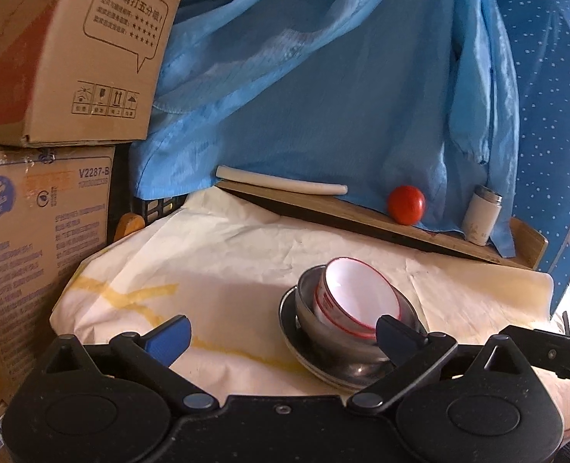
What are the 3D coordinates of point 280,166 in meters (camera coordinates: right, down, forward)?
(-0.008, -0.119, 0.516)

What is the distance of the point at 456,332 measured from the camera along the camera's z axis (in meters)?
0.326

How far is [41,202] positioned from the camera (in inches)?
7.80

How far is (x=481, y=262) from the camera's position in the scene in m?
0.467

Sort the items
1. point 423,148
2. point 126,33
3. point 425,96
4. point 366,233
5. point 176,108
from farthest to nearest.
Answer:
point 366,233
point 423,148
point 425,96
point 176,108
point 126,33

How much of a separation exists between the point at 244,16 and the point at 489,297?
2.012 feet

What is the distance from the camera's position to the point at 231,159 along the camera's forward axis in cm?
48.7

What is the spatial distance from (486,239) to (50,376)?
63.4 centimetres

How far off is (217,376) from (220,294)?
0.117 m

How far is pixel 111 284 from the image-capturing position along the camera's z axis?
0.792 ft

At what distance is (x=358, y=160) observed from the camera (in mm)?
514

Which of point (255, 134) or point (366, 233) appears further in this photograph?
point (366, 233)

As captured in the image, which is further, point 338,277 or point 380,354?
point 338,277

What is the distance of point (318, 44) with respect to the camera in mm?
295

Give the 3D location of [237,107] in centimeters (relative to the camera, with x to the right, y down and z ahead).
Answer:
(-6.6, -17.7, 38.1)

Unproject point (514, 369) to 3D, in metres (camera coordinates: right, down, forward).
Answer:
(0.080, 0.046, 0.067)

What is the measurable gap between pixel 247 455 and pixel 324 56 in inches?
21.13

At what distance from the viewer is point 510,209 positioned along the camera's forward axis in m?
0.486

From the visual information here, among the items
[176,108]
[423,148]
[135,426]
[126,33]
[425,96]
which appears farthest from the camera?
[423,148]

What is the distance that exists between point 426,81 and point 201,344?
19.89 inches

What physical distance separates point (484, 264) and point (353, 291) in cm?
38.4

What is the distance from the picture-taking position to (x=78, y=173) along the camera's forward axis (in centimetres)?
24.1

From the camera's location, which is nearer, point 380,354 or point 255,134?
point 380,354
